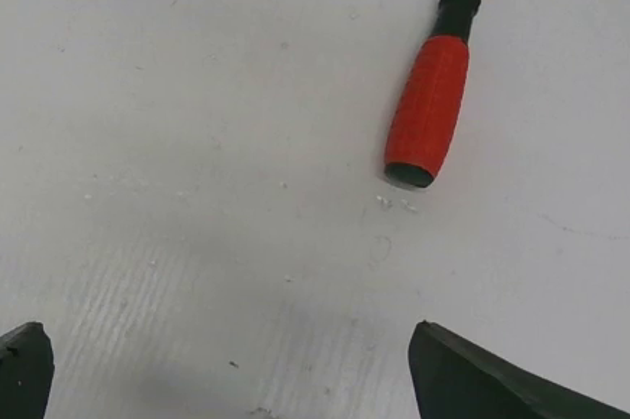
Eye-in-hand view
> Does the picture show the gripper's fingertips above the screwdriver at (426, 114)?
no
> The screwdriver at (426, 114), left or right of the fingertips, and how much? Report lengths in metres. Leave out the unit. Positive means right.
0.069
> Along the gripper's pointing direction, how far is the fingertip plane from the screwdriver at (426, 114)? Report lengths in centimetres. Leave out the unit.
10.3
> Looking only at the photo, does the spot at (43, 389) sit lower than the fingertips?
yes
